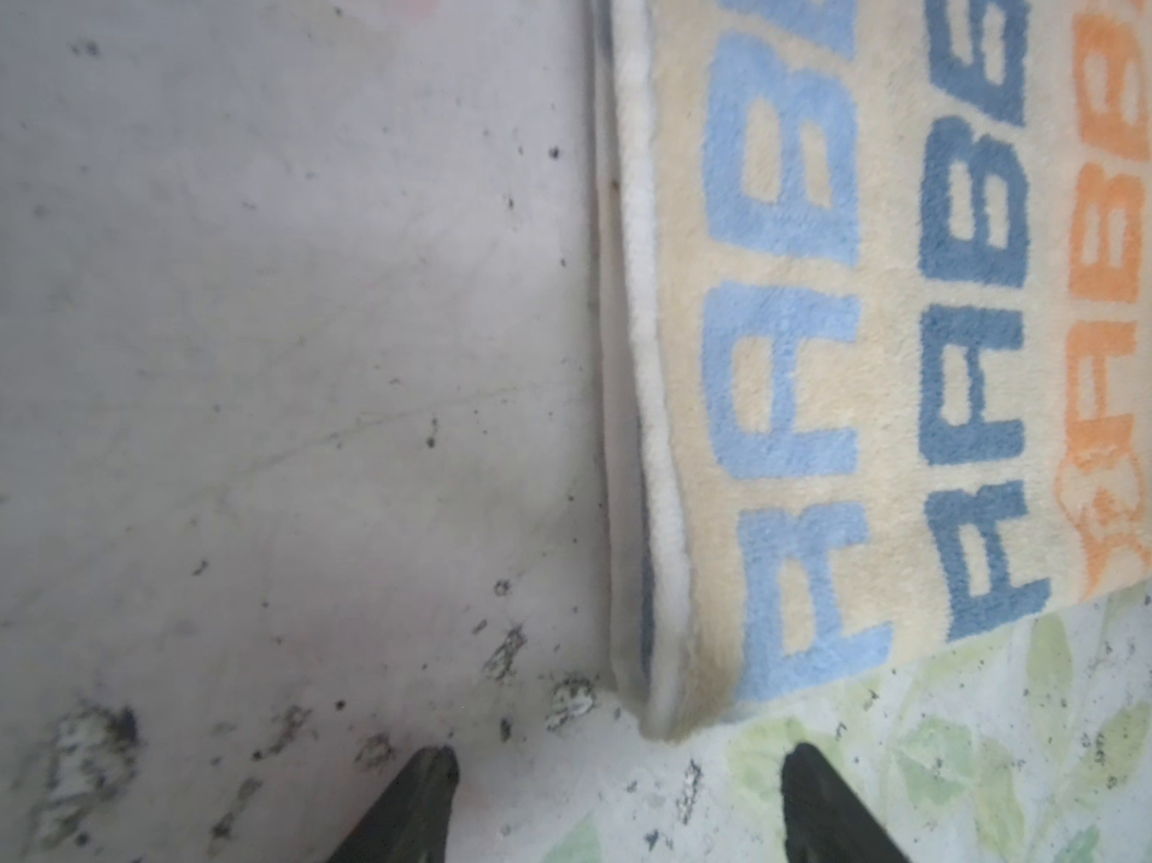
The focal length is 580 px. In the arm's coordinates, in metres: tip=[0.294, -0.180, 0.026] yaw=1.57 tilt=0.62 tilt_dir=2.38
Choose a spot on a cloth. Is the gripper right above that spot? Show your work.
Cloth: pixel (926, 195)
Spot straight below the gripper: (574, 740)
Error right in the image ≈ 0.080 m
Error up in the image ≈ 0.104 m
Image right, in the arm's axes = (cos(yaw), sin(yaw)) = (cos(1.57), sin(1.57)) = (0.001, 1.000)
Image up, in the arm's axes = (-sin(yaw), cos(yaw)) = (-1.000, 0.001)
Move = error right × image right + error up × image up = 0.080 × (0.001, 1.000) + 0.104 × (-1.000, 0.001) = (-0.104, 0.080) m
New position = tip + move = (0.294, -0.180) + (-0.104, 0.080) = (0.190, -0.100) m
Length of the move = √((-0.104)² + 0.080²) = 0.131 m
Lined up (within 0.02 m)? 0.131 ≥ 0.02, so no
